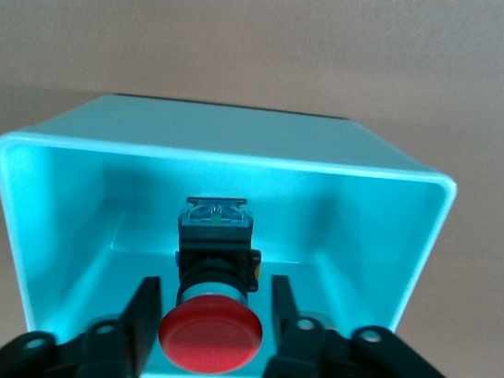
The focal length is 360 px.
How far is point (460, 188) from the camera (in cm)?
19.9
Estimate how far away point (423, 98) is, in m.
0.176
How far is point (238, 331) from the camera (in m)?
0.125
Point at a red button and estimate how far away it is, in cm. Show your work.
Position in the image: (210, 333)
Opposite edges: (158, 333), (261, 333)
Apparent size = 261 - 158 = 103 px
Physical size: about 3.7 cm
Distance = focal length * physical size / apparent size = 360 * 3.7 / 103 = 12.9 cm
